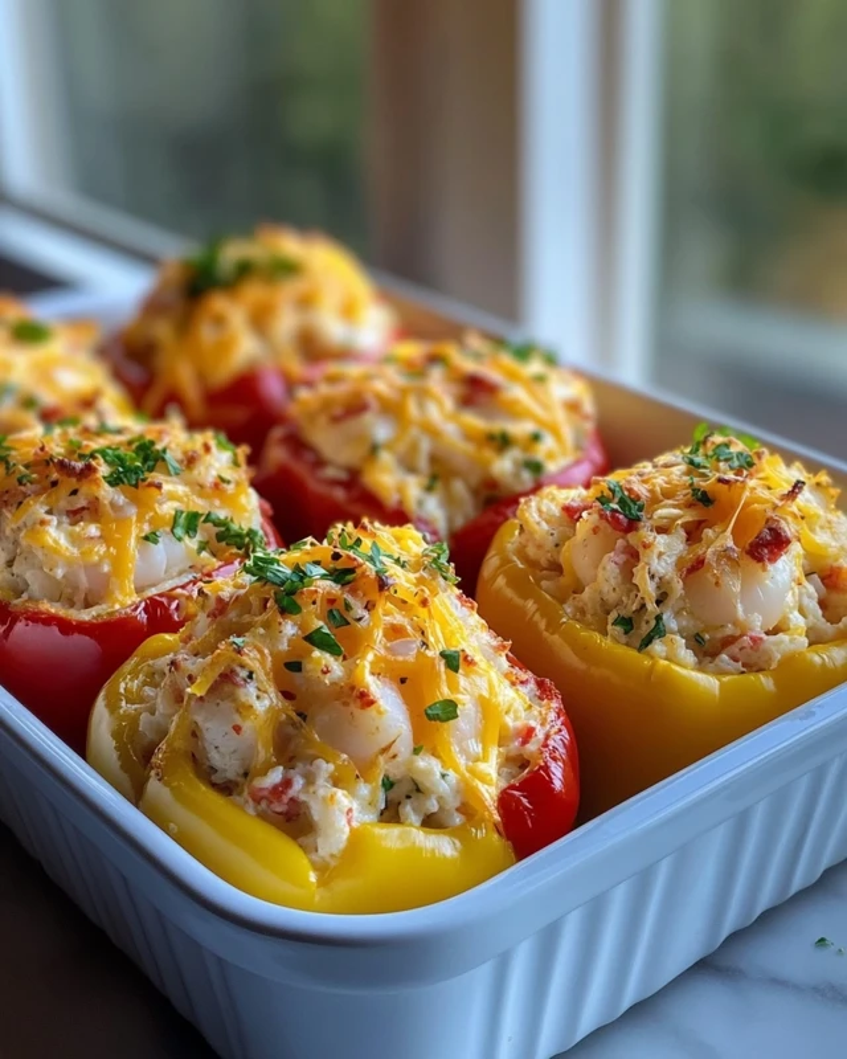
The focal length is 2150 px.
Q1. Between the shrimp piece at (740, 591) and the stuffed bell pepper at (342, 731), what's the distance? I need it in cm. No need to be exact.
A1. 9

Q2. Pick the nearer of the red bell pepper at (354, 501) and the shrimp piece at (740, 591).
A2. shrimp piece

Q3. I'm about to grab the stuffed bell pepper at (342, 731). How wide is it? I need it in cm. No need to be exact.
A3. 9

Q4. From end to end, how long is the red bell pepper at (354, 501)? I need it in cm. No need to be exact.
A4. 9

